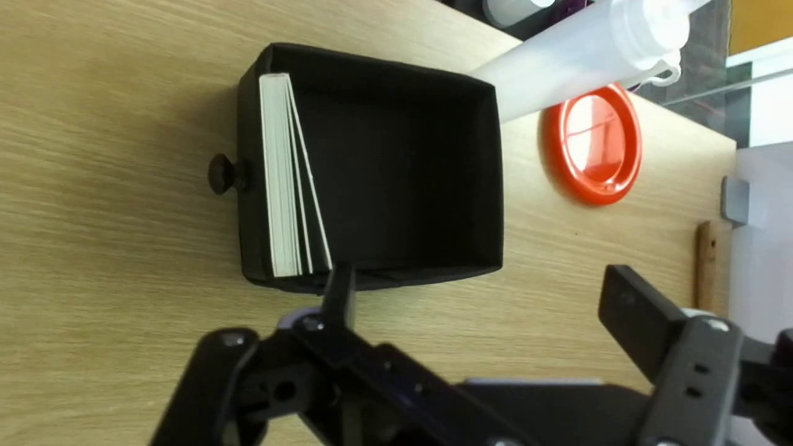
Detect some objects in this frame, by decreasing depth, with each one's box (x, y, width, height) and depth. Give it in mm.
white plastic container: [729, 142, 64, 304]; 571 mm
wooden block: [694, 221, 25, 91]; 554 mm
red round lid: [545, 84, 97, 122]; 468 mm
black fabric box: [237, 43, 266, 251]; 350 mm
white plastic container: [470, 0, 238, 123]; 268 mm
white book: [259, 73, 73, 205]; 204 mm

